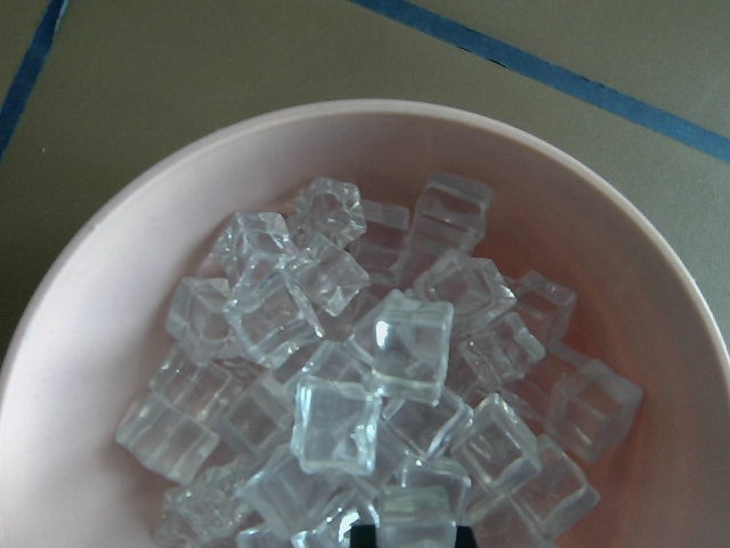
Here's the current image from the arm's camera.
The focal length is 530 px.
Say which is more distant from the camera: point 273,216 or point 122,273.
point 273,216
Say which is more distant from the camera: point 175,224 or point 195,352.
point 195,352
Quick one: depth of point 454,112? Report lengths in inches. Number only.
5.5
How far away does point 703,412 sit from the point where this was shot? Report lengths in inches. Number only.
5.9
